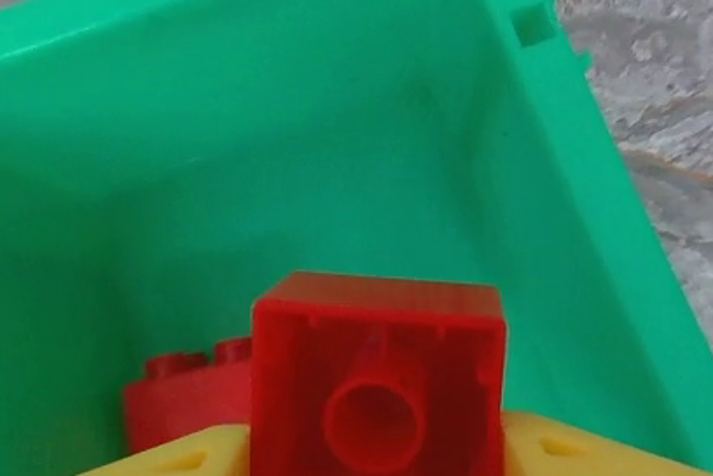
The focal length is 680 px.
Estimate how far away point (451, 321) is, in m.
0.080
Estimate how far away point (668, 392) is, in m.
0.097
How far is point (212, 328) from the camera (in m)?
0.177
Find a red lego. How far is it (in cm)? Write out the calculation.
Pixel: (374, 445)
Opposite edges: (252, 442), (500, 447)
Apparent size = sqrt((500 - 252)^2 + (447 - 442)^2) = 248 px
Actual size: about 3.0 cm
Depth = focal length * actual size / apparent size = 680 * 3.0 / 248 = 8.2 cm
